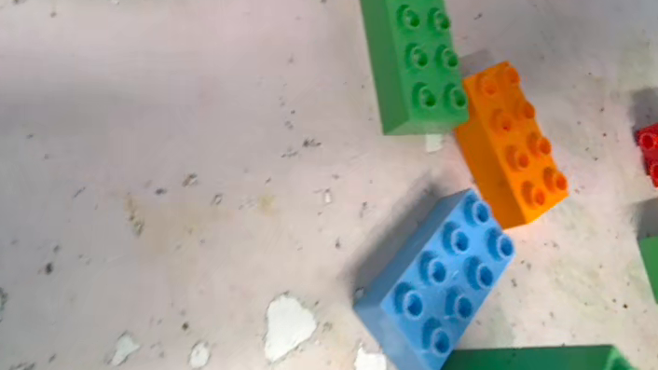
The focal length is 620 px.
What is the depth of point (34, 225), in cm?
18.3
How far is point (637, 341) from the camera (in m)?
0.30
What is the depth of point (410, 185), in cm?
25.8
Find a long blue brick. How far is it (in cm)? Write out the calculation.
Position in the image: (417, 307)
Endpoints: (384, 351), (492, 220)
Apparent size = sqrt((492 - 384)^2 + (351 - 220)^2) = 170 px
Actual size: about 6.4 cm
Distance from the camera = focal length * actual size / apparent size = 620 * 6.4 / 170 = 23.3 cm
